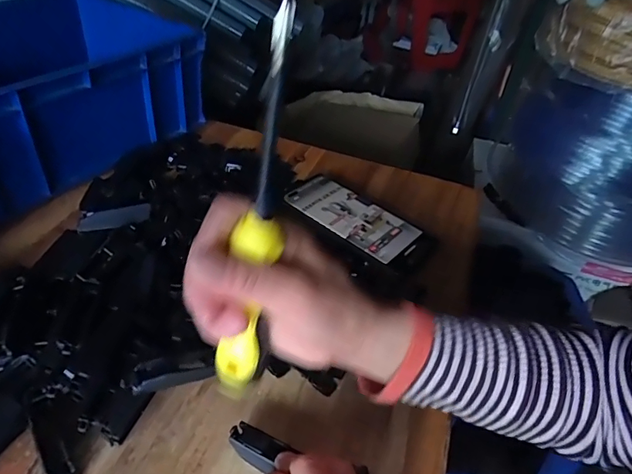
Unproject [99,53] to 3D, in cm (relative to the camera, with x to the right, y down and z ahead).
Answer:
(-31.4, -26.5, 65.9)

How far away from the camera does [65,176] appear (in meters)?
0.517

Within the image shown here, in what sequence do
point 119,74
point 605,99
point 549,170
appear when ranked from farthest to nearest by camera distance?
point 549,170 > point 605,99 > point 119,74

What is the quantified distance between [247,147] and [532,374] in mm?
431

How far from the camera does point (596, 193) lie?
2.760ft

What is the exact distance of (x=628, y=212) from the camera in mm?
819

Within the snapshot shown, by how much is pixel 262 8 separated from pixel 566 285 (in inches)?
30.31

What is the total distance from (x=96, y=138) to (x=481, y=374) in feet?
1.547

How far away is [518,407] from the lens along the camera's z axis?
0.993 ft

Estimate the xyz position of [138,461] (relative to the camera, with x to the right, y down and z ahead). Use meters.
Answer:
(-0.116, 0.147, 0.299)

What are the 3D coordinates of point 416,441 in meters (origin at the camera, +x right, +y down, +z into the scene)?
(0.070, 0.143, 0.324)

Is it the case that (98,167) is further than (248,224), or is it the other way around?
(98,167)

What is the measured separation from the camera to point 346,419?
1.104 feet

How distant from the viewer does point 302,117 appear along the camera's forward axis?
1207 millimetres

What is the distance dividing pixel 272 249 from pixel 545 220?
32.49 inches

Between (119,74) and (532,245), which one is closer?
(119,74)

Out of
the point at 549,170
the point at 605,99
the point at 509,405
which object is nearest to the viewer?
the point at 509,405

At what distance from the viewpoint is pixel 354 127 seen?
117.6cm

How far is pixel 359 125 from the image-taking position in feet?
3.825

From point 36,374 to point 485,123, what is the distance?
1255 mm

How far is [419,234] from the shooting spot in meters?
0.487

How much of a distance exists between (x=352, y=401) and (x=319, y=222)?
19.2cm

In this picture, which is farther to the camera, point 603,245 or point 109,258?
point 603,245
